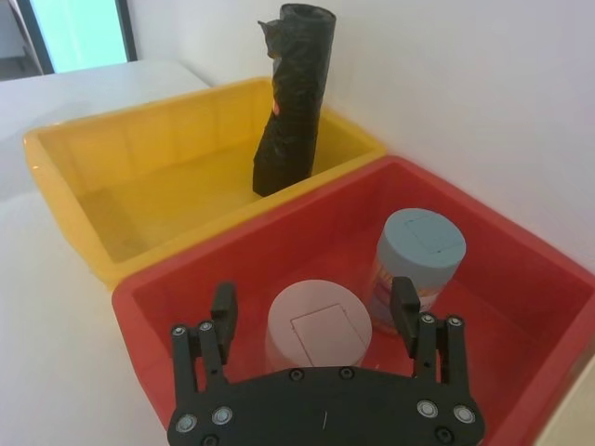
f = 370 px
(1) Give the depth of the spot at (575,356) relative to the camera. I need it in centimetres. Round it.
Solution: About 18 centimeters
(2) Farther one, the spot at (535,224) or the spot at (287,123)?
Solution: The spot at (287,123)
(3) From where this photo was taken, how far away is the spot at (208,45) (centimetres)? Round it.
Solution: About 51 centimeters
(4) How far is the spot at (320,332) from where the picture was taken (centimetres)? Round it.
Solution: About 16 centimeters
